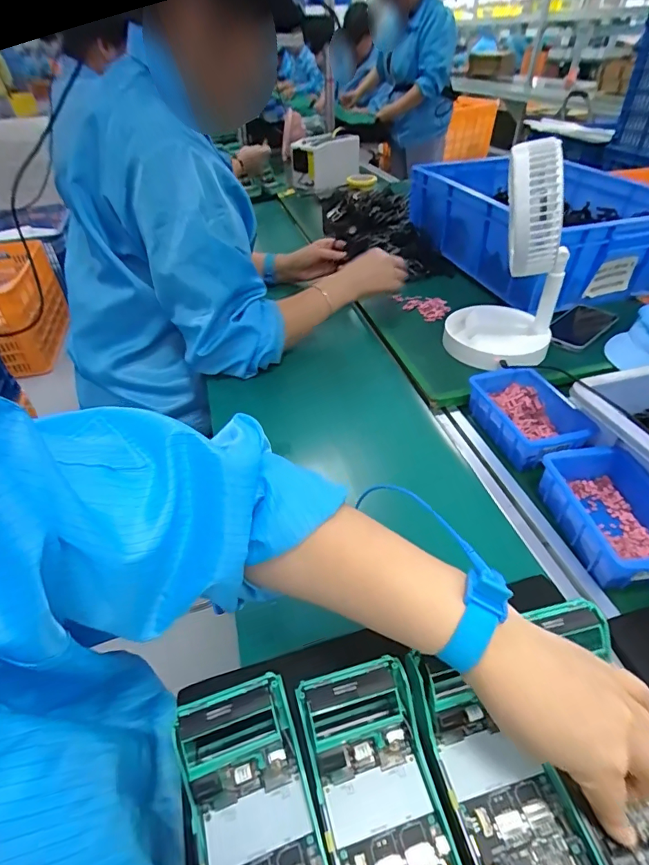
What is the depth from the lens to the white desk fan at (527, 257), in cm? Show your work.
Edges: (545, 138), (488, 370)
Actual span across the line of sight ≈ 34.4 cm
Span in the image = √((545 − 488)² + (370 − 138)²) = 239 px
Focal length ≈ 440 px
Distance from the camera = focal length × actual span ÷ span in the image = 440 × 34.4 ÷ 239 = 63.3 cm
